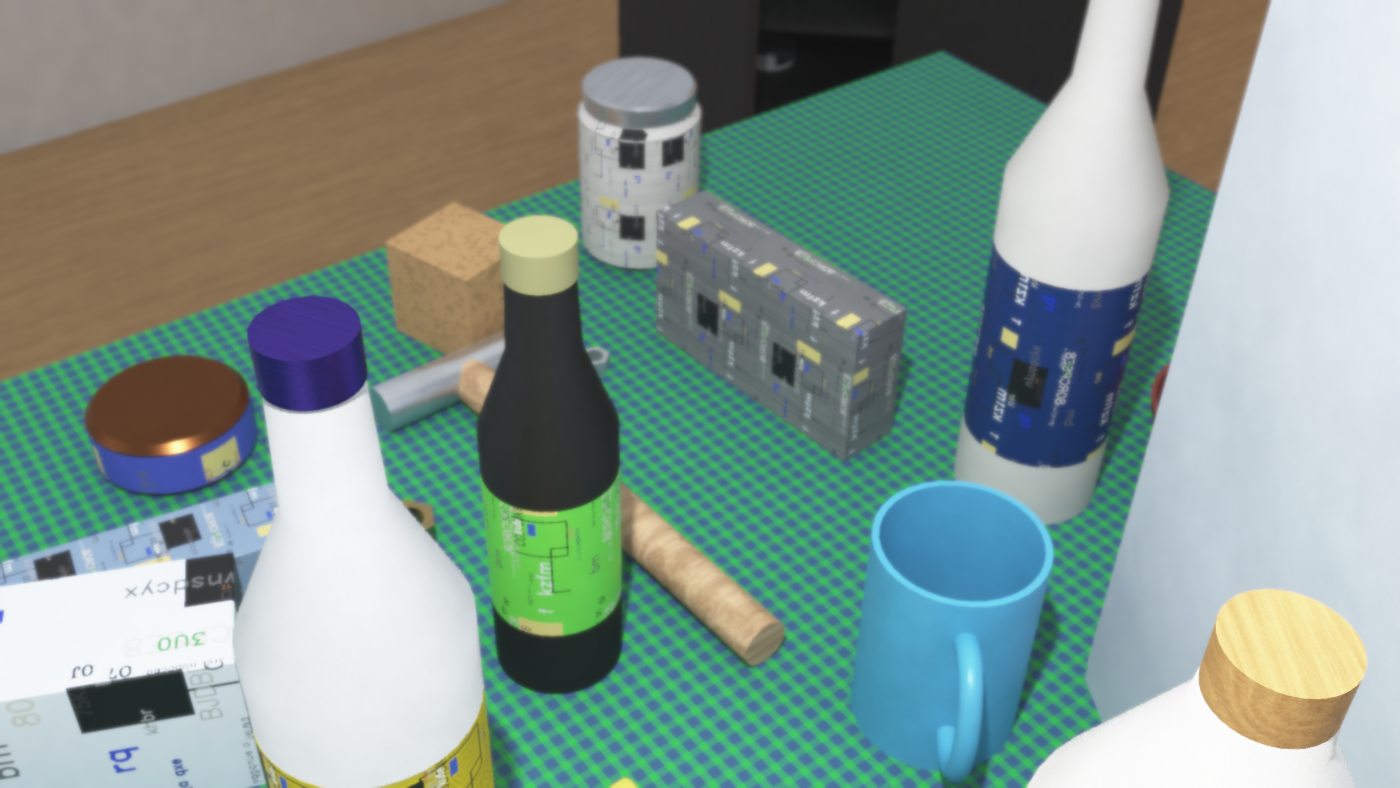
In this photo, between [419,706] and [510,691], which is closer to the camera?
[419,706]

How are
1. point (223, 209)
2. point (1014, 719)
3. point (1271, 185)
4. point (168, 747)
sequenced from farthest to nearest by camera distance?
point (223, 209) > point (1014, 719) > point (168, 747) > point (1271, 185)

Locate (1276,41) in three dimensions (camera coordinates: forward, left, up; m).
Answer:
(0.493, -0.191, 0.117)

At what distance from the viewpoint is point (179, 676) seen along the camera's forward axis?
1.948 ft

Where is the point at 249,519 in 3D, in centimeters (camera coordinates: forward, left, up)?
(71.9, 21.7, -6.1)

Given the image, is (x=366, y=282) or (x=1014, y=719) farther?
(x=366, y=282)

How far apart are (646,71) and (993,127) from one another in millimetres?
325

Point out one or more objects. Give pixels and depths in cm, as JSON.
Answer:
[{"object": "box", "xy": [448, 279], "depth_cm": 84.9}]

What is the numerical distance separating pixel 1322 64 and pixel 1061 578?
35.1 centimetres

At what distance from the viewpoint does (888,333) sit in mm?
787

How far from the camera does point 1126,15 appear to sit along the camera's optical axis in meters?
0.63

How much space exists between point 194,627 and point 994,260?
401 mm

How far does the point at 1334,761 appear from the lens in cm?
31.7

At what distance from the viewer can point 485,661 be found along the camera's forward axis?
70.4cm

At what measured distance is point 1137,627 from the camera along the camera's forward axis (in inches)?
25.05

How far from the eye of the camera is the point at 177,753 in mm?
620

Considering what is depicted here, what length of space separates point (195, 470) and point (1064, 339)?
44.8 centimetres

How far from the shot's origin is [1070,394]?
731mm
